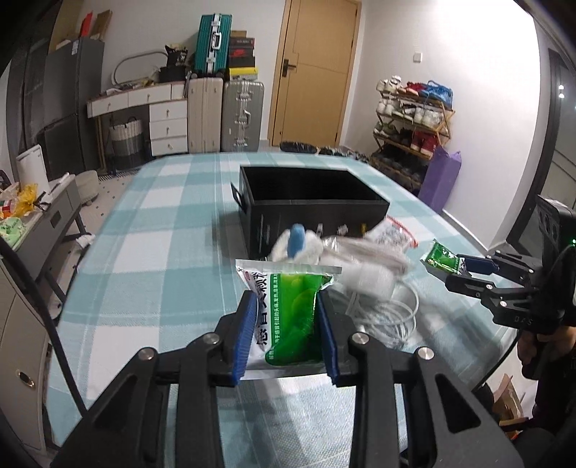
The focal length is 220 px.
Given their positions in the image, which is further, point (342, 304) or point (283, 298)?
point (342, 304)

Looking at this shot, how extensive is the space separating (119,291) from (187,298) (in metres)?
0.081

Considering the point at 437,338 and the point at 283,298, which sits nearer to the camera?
the point at 283,298

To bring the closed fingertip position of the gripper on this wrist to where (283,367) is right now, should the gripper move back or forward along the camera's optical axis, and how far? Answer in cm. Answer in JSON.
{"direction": "back", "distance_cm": 2.9}

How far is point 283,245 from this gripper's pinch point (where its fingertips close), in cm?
7.3

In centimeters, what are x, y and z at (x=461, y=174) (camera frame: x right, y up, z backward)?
(126.7, 47.0, -118.5)

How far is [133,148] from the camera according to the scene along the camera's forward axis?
1487 mm

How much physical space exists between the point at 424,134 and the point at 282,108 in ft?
5.077

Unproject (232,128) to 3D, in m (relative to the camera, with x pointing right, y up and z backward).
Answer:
(-0.471, 0.961, -1.702)

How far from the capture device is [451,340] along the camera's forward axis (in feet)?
0.592

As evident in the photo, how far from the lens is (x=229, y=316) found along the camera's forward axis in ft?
0.308

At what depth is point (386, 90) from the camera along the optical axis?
1.404 metres

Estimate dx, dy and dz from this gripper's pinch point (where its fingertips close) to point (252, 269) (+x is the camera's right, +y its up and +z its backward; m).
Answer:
(-0.020, 0.017, 0.000)

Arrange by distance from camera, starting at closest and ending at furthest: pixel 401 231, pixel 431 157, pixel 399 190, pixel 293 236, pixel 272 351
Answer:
pixel 272 351 → pixel 293 236 → pixel 401 231 → pixel 399 190 → pixel 431 157

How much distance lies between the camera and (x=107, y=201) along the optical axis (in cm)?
112.6

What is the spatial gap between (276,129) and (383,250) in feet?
8.081

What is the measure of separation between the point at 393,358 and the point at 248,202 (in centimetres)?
19.1

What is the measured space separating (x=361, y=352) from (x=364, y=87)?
9.031ft

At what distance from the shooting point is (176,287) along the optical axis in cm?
20.3

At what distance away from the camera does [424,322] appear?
0.202m

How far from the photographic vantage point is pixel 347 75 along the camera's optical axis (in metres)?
2.042

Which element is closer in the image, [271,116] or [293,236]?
[293,236]

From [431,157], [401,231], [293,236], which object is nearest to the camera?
[293,236]

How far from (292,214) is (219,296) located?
0.111 m

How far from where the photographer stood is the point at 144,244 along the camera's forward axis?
244mm

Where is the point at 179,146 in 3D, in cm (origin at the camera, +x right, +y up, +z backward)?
(-94.5, 81.6, -166.1)

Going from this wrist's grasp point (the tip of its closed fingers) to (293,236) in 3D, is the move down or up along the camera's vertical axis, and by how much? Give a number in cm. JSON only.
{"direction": "up", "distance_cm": 3.7}
